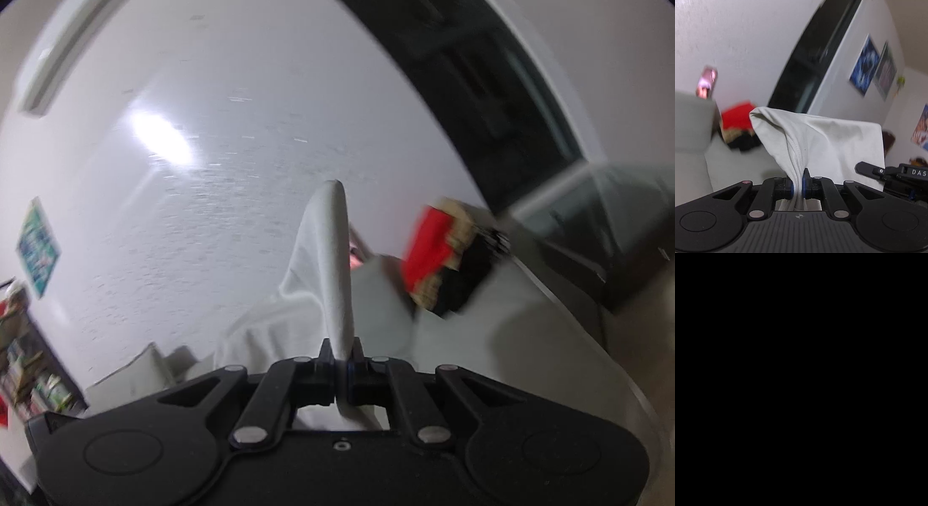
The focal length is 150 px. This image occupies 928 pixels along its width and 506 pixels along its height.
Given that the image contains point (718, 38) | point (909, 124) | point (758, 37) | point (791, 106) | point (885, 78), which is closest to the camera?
point (718, 38)

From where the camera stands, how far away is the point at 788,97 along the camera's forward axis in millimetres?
1049

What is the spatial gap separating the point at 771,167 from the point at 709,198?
465mm

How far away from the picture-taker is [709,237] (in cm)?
3.5

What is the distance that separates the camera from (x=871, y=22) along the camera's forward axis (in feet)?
3.656

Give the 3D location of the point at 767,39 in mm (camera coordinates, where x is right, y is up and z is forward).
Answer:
(-185, 493, 696)

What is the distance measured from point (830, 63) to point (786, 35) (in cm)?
48.1

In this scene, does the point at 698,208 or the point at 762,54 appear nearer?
the point at 698,208

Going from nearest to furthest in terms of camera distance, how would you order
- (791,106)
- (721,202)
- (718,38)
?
1. (721,202)
2. (718,38)
3. (791,106)

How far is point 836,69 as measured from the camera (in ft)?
3.776

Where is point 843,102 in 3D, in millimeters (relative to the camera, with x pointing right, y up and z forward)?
(415, 237, 1388)

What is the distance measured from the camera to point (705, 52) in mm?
520

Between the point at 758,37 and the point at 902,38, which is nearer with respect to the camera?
the point at 758,37

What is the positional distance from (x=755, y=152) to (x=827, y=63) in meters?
0.899

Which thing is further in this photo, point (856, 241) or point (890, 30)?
point (890, 30)

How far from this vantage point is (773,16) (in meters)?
0.636

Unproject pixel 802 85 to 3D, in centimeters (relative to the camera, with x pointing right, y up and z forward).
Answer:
(1.0, 31.1, 107.2)

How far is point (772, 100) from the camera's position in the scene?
948 mm

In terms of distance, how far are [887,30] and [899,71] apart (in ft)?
3.113

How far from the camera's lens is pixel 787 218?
0.055 meters

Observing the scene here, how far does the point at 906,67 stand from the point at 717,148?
3.145 m

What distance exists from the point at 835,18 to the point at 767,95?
83.8 cm

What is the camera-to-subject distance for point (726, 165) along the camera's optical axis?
45.6 centimetres
